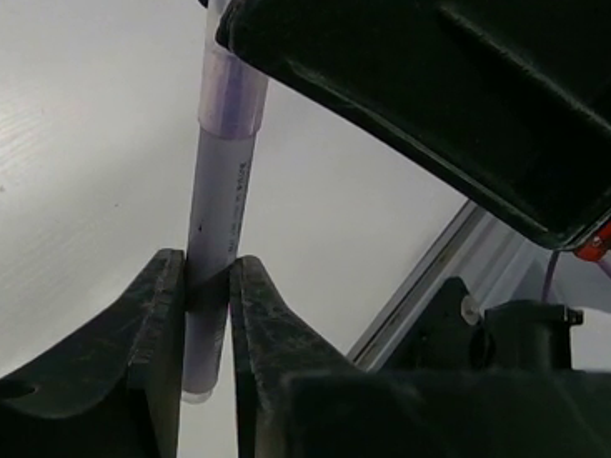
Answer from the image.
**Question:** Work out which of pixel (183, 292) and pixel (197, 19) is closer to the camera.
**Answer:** Pixel (183, 292) is nearer.

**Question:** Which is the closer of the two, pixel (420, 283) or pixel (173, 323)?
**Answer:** The nearer one is pixel (173, 323).

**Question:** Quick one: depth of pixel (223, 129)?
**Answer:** It's about 12.3cm away.

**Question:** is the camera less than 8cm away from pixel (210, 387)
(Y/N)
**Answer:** N

